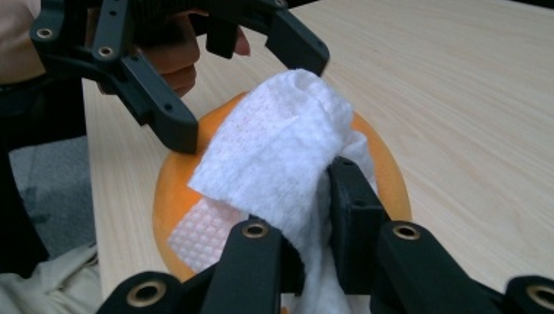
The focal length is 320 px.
- How much distance separates the camera from the spot at pixel (57, 164) in mm? A rough figure will do. Digits only.
= 1398
- which is deeper the spot at pixel (48, 139) or the spot at pixel (545, 250)
= spot at pixel (48, 139)
- I need to know: is the spot at pixel (407, 119) nearer the camera than the spot at pixel (217, 9) is? Yes or no?
= No.
- Determine whether the spot at pixel (12, 213) is located at a distance greater than 500 millimetres from the camera. Yes or no?
= No.
- distance from camera to the spot at pixel (137, 139) in mm? A rough figure will do. Digits only.
= 312
- Now find how far the spot at pixel (48, 139) is from the spot at pixel (137, 139). In mm, please. A rough figure will do. Digits only.
= 1270
- Estimate, in the real 3D scene, the distance from the spot at pixel (12, 213) to the spot at pixel (545, 250). In mm, please. A rough figure will do. Digits only.
= 506
